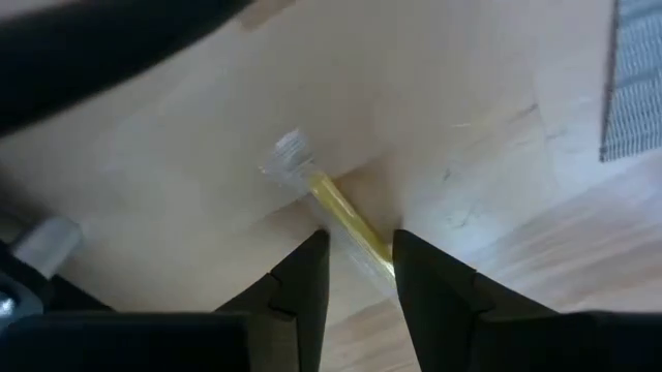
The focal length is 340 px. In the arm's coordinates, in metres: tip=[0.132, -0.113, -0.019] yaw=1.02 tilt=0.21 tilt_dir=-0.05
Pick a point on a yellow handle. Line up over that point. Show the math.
Yellow handle: pixel (340, 212)
Going straight down, the gripper lands at: (363, 243)
Error right in the image ≈ -0.007 m
Error up in the image ≈ 0.013 m
Image right, in the arm's axes = (cos(yaw), sin(yaw)) = (cos(1.02), sin(1.02)) = (0.523, 0.852)
Image up, in the arm's axes = (-sin(yaw), cos(yaw)) = (-0.852, 0.523)
Move = error right · image right + error up · image up = -0.007 · (0.523, 0.852) + 0.013 · (-0.852, 0.523) = (-0.015, 0.001) m
Target = tip + move = (0.132, -0.113) + (-0.015, 0.001) = (0.117, -0.112) m
Distance to move = √((-0.015)² + 0.001²) = 0.015 m
Lined up before moving (within 0.02 m)? 0.015 < 0.02, so yes
